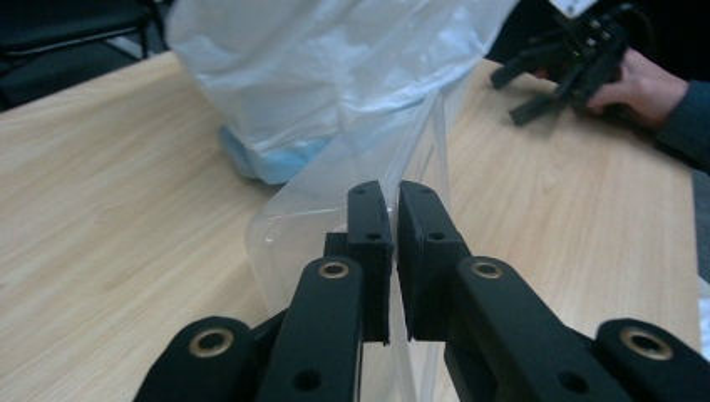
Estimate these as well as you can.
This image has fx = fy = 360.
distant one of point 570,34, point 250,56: point 570,34
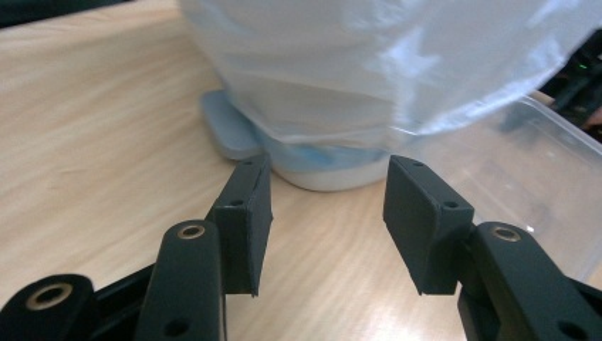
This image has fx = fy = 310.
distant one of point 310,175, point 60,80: point 60,80
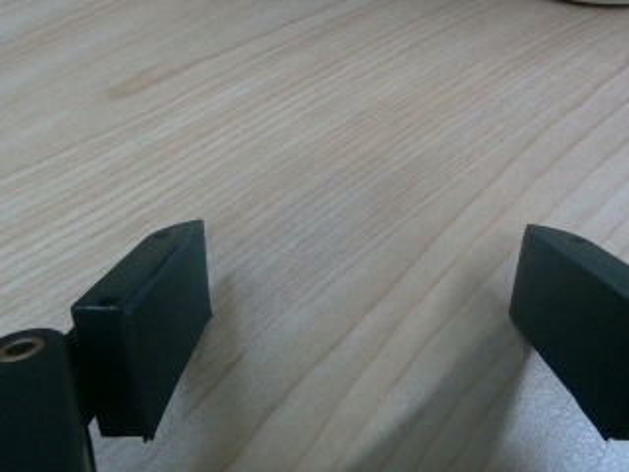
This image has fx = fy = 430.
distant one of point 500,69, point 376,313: point 500,69
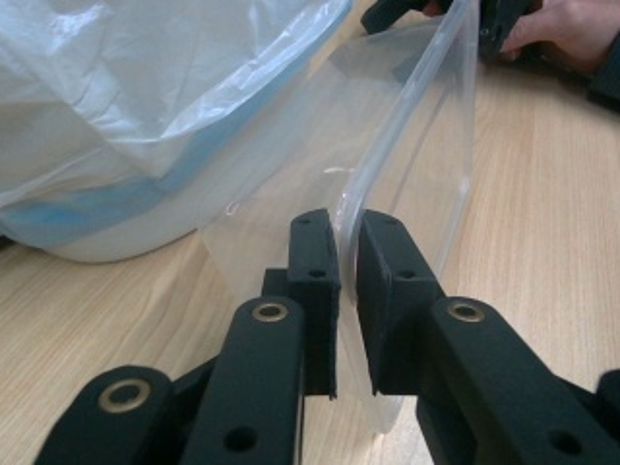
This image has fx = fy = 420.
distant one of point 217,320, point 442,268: point 442,268
